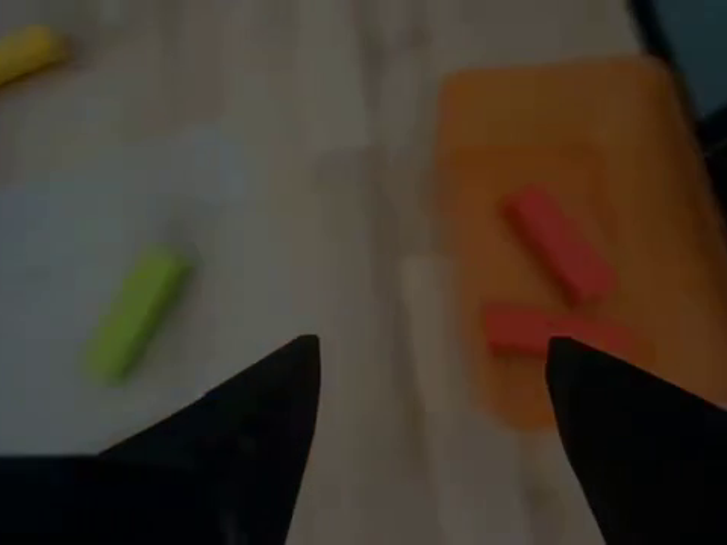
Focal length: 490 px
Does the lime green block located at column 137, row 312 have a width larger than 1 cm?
Yes
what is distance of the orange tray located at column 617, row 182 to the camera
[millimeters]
302 mm
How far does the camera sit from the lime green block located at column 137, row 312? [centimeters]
27.1 cm
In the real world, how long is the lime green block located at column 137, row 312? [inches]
3.1 in
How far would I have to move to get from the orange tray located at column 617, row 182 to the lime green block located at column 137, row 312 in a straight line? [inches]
11.5 in
